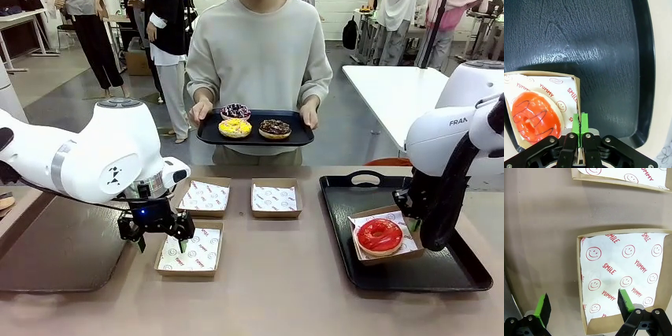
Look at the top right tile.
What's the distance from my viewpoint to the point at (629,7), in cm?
It's about 18.3 centimeters away.
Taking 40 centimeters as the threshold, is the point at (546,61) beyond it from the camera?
No.
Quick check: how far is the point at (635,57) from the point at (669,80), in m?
Around 0.098 meters.
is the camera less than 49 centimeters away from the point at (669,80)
Yes.
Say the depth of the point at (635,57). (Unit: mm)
I'd say 206 millimeters.
